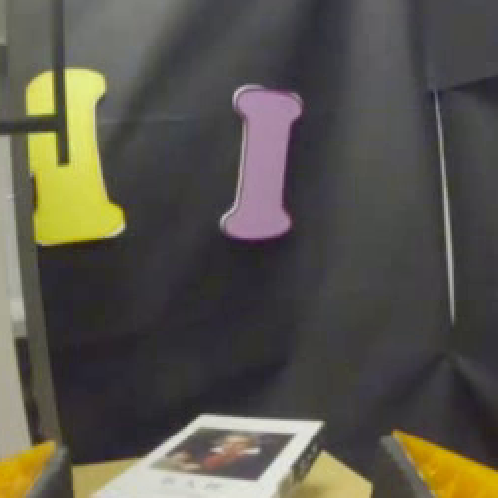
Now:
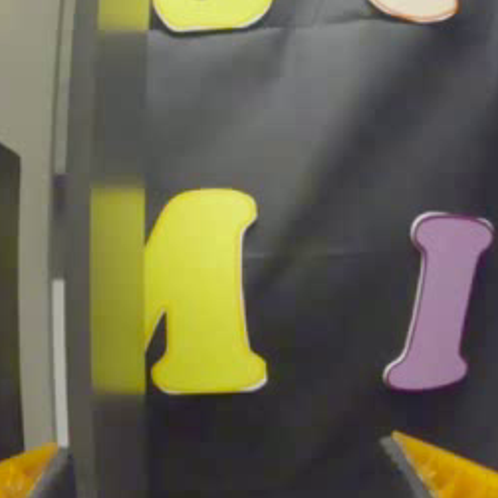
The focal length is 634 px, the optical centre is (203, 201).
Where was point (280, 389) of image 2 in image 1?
[136, 236]
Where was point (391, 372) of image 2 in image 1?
[227, 222]
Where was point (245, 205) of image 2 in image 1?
[96, 81]
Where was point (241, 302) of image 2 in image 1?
[97, 161]
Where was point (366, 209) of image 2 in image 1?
[196, 85]
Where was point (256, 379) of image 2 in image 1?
[116, 227]
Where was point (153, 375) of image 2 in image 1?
[33, 227]
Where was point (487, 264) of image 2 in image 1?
[299, 132]
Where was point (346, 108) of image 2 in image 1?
[176, 6]
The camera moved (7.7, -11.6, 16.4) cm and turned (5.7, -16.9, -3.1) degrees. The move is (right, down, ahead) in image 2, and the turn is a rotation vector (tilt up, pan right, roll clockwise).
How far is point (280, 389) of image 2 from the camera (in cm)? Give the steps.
Same point in image 1: (136, 236)
Lens distortion: too large to triangulate
Estimated depth ≈ 81.7 cm
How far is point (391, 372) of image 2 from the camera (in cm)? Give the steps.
Same point in image 1: (227, 222)
Lens distortion: too large to triangulate
Estimated depth ≈ 81.9 cm
